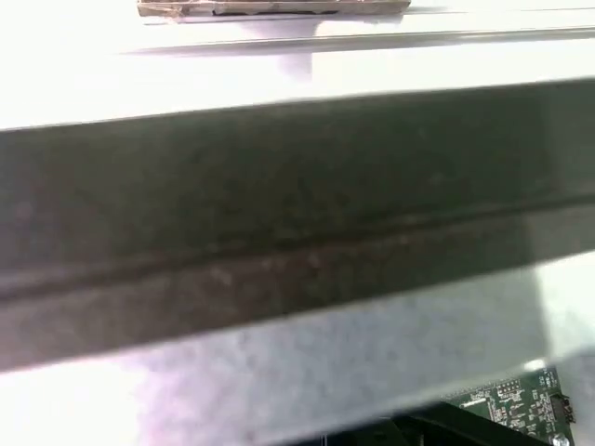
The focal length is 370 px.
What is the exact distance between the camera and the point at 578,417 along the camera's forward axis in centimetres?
20.3

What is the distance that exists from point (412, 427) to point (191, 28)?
8.49 inches

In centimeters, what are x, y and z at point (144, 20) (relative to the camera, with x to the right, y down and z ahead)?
(-8.0, -11.0, 19.5)

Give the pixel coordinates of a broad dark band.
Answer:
(278, 204)

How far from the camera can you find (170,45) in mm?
194

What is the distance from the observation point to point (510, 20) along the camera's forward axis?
238mm

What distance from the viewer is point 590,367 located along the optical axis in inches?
8.27

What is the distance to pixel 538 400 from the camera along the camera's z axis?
18.7 cm

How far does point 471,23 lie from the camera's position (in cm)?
23.2

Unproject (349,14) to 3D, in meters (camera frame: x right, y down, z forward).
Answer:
(0.032, -0.128, 0.219)

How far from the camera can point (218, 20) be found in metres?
0.204

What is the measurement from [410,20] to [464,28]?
0.036 m

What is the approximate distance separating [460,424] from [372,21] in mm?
214

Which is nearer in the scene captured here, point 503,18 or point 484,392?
point 484,392

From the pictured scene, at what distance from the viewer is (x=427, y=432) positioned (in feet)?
0.409
